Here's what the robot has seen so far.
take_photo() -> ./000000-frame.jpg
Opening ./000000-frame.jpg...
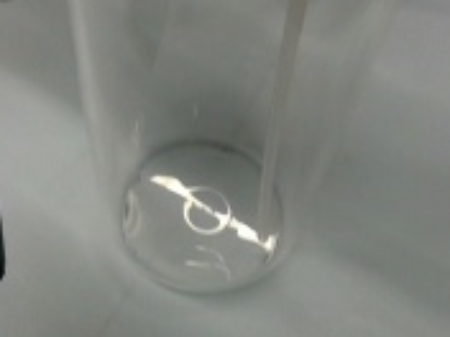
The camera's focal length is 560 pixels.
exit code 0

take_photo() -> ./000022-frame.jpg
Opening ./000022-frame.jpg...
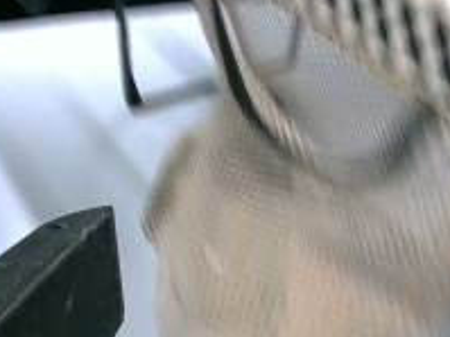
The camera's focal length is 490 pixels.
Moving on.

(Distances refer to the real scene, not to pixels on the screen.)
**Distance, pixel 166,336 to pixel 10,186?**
174 mm

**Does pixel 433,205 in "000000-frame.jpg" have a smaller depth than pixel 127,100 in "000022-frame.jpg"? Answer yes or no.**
Yes

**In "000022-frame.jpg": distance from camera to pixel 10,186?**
374 mm

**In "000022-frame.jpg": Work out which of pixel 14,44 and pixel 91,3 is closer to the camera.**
Pixel 14,44

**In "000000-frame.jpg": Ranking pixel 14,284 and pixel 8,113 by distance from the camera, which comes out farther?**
Pixel 8,113

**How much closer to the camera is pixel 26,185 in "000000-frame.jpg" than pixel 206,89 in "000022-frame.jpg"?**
318 mm

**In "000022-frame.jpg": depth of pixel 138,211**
362 mm

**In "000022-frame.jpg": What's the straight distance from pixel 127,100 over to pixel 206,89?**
76 mm

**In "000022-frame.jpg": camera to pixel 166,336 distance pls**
271 mm

